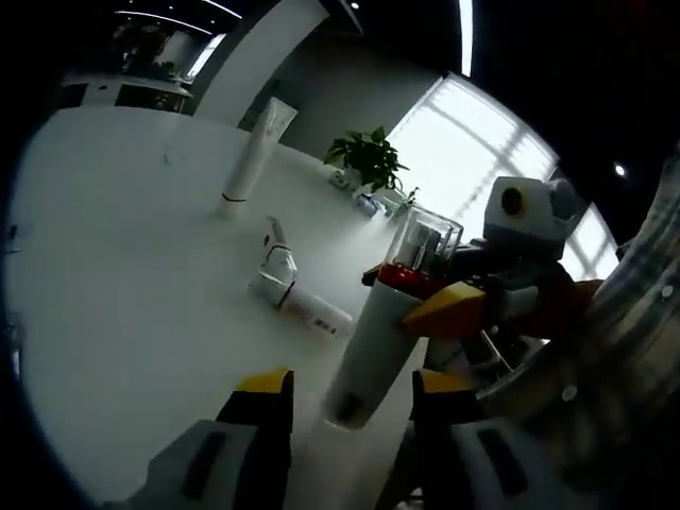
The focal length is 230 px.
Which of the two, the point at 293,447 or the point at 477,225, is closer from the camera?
the point at 293,447

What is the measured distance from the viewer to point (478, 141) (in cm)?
187.3

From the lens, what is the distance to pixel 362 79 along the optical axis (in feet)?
6.71

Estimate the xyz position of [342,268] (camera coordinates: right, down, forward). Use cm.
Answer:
(-1.3, -0.1, 40.6)

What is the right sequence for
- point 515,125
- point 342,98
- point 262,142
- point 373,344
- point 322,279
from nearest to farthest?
point 373,344, point 262,142, point 322,279, point 515,125, point 342,98

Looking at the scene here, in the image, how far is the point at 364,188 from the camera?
1.01 metres

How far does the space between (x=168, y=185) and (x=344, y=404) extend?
1.235ft

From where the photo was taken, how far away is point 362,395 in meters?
0.12

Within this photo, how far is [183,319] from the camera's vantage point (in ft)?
0.48

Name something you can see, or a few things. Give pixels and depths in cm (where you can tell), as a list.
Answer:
- white table [129,266]
- tall white tube [253,149]: 24.2 cm
- small white bottle [298,292]: 23.2 cm
- green potted plant [367,159]: 96.2 cm

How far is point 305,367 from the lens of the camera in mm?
197

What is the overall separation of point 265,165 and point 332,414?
68.9 centimetres

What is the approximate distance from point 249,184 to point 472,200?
2.38 metres

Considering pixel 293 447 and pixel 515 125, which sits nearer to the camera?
pixel 293 447

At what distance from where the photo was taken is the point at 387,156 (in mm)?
971

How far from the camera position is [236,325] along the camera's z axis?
0.18m

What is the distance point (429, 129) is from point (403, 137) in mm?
327

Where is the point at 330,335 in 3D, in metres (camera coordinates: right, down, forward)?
(-0.020, 0.072, 0.237)
